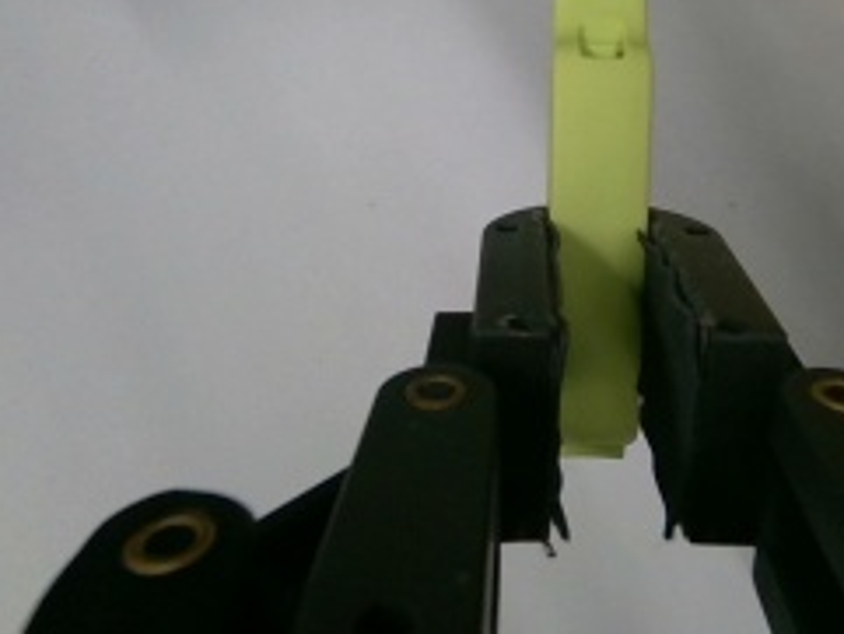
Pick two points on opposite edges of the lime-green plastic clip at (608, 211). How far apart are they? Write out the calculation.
Real size: about 1.1 cm
Opposite edges: (551, 211), (646, 211)
Size in pixels = 646 - 551 = 95 px
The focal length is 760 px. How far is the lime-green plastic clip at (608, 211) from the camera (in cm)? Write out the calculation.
Depth = focal length * real size / size in pixels = 760 * 1.1 / 95 = 8.8 cm
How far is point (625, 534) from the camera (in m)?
0.194
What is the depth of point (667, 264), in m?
0.084
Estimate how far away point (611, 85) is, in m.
0.085
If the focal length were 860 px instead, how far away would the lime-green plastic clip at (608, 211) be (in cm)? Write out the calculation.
Depth = focal length * real size / size in pixels = 860 * 1.1 / 95 = 10.0 cm
